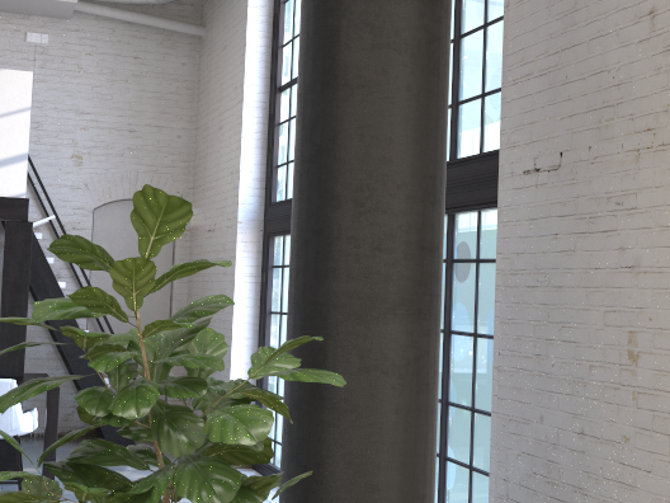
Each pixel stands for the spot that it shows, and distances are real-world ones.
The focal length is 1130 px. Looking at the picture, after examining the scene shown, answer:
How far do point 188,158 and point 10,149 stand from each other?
3433 millimetres

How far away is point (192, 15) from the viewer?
12989 mm

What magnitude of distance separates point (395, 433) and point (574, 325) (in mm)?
1450

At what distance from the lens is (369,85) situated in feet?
12.0

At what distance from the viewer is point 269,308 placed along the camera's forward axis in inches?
419

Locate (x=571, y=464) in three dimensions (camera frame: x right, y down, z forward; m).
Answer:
(1.00, 0.90, 4.76)

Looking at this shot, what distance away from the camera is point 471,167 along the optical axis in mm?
6450

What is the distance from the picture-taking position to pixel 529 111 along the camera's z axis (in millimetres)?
5255

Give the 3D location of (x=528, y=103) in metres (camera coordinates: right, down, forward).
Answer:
(0.91, -0.70, 5.27)

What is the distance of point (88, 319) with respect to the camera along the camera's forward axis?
1262 cm

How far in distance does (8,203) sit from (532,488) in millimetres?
6066

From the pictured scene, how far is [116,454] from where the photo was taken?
159 centimetres

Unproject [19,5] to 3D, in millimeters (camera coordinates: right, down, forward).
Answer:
(-3368, -2625, 12005)

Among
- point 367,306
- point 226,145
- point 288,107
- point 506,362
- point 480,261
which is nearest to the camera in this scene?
point 367,306

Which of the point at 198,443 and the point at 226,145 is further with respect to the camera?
the point at 226,145

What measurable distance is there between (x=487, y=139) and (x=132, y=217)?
16.5ft

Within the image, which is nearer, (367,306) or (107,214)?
(367,306)

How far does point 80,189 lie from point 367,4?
30.8ft

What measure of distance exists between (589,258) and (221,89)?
25.0 feet

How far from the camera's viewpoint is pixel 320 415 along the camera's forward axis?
364 centimetres

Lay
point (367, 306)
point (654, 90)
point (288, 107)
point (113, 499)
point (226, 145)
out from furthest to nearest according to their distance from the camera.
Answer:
point (226, 145), point (288, 107), point (654, 90), point (367, 306), point (113, 499)

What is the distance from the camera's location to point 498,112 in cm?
629

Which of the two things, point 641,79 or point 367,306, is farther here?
point 641,79
